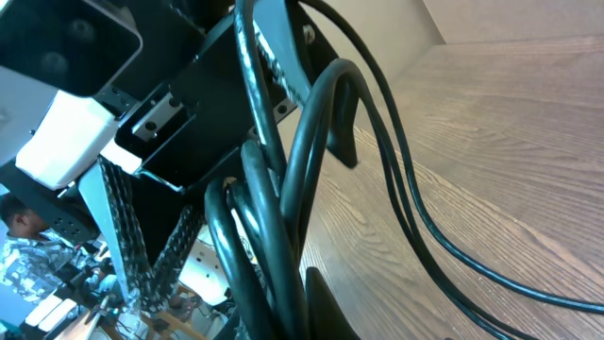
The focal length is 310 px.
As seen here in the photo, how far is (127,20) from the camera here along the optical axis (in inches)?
4.94

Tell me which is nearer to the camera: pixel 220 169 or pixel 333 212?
pixel 220 169

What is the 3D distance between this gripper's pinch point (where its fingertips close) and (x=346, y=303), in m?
0.464

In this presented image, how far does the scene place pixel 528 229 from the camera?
1.300 ft

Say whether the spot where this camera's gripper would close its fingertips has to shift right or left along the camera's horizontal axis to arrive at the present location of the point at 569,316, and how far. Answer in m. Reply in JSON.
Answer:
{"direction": "right", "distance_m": 0.276}

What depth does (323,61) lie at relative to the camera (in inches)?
5.49

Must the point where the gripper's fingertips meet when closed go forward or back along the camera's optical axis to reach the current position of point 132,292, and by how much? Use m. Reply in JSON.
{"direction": "forward", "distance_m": 0.026}

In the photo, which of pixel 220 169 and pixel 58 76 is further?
pixel 220 169

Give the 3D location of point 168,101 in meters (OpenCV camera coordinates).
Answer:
(-0.068, -0.035, 0.158)

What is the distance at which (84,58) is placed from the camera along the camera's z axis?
0.124m

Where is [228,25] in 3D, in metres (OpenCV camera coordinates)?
(-0.032, -0.065, 0.139)

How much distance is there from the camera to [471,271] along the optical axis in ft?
1.340

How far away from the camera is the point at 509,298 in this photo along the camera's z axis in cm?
35.7

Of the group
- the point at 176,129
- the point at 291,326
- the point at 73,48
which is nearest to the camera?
the point at 291,326

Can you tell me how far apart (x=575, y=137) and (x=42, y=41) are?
1.960 ft

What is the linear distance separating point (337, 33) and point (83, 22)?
93.6 cm

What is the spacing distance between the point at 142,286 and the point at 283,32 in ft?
0.379

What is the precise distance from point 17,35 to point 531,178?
1.824ft

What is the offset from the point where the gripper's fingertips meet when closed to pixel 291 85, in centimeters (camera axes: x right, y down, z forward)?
(-0.3, -6.4, 1.2)

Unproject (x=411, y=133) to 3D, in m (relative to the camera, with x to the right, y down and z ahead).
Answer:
(0.267, -0.083, 0.732)

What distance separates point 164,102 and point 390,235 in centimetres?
48.2

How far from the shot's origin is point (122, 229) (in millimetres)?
134

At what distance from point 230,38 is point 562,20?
0.739 m

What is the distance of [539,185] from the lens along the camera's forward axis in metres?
0.428

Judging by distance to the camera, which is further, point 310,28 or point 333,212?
point 333,212

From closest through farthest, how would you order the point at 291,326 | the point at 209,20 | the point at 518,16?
the point at 291,326, the point at 209,20, the point at 518,16

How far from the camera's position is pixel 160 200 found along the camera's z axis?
0.552ft
